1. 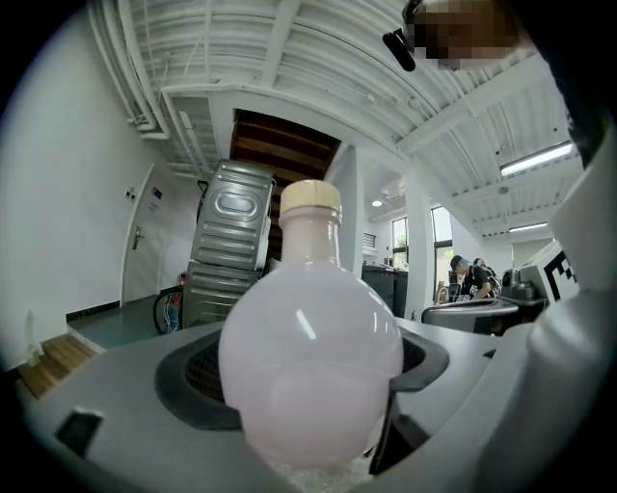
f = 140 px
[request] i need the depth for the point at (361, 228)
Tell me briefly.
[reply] Estimated at 1.33 m.
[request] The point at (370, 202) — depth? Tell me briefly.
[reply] The depth is 3.13 m.
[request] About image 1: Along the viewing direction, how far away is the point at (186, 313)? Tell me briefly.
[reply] It's roughly 0.78 m from the lens.
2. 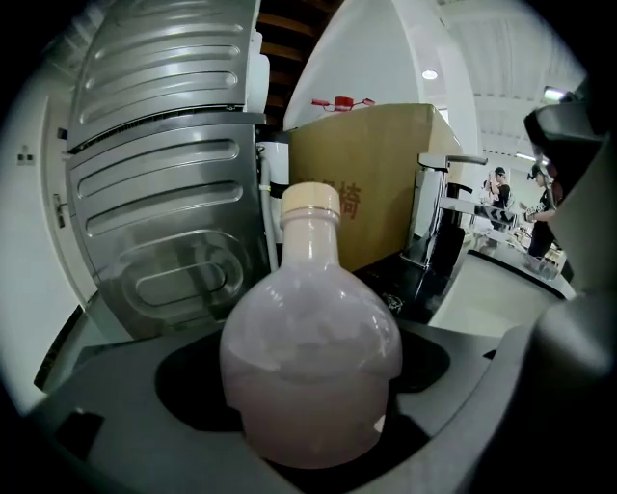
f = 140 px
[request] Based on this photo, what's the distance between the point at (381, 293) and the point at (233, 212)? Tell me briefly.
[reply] It's about 0.33 m.
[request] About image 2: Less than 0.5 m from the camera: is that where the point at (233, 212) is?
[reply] yes
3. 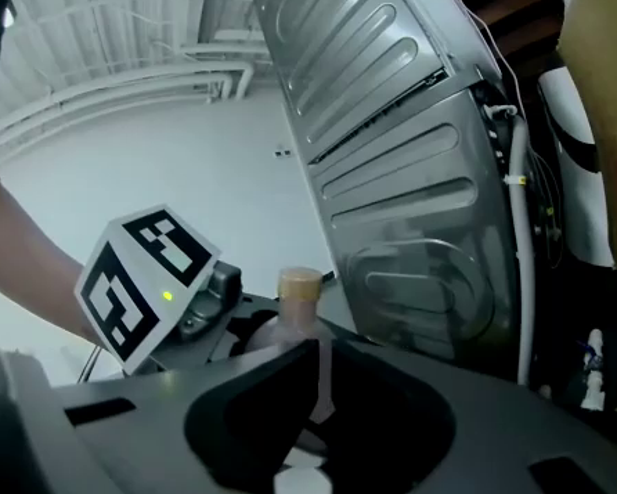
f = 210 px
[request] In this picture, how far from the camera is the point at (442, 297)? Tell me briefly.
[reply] Roughly 0.38 m.
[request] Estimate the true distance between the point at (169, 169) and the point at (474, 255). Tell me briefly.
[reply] 2.21 m or so.
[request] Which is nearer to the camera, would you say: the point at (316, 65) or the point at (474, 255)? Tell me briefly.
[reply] The point at (474, 255), by the look of it.
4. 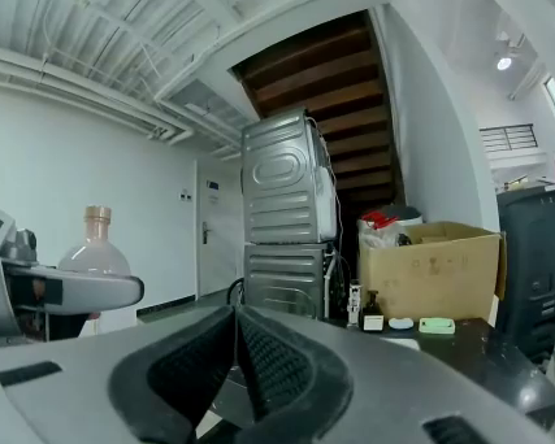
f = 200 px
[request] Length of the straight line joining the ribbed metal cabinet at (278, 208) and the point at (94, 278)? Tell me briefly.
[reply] It's about 1.09 m.
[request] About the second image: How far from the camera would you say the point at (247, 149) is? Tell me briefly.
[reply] About 0.28 m.
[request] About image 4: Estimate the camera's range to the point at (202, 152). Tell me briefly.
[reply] The point at (202, 152) sits about 2.84 m away.
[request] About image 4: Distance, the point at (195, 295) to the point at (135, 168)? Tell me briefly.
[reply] Just about 1.91 m.
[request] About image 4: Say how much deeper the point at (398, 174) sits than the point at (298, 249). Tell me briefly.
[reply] Depth difference is 1.22 m.
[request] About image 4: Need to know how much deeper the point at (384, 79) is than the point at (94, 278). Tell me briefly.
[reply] 1.31 m behind.
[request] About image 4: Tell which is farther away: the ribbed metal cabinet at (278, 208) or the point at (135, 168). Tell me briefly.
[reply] The more distant is the point at (135, 168).
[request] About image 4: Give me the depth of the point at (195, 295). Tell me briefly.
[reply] I'd say 2.56 m.
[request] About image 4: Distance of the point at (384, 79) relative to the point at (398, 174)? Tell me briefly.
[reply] About 1.26 m.
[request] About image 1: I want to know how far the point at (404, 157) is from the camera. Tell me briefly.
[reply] Approximately 1.47 m.
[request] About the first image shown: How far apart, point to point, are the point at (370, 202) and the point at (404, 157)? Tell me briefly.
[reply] Just about 1.67 m.
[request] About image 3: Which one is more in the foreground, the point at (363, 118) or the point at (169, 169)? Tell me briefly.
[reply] Closer: the point at (363, 118)
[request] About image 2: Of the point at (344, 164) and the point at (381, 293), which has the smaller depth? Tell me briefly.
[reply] It's the point at (381, 293).
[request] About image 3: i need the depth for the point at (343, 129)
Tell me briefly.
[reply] Its depth is about 0.45 m.
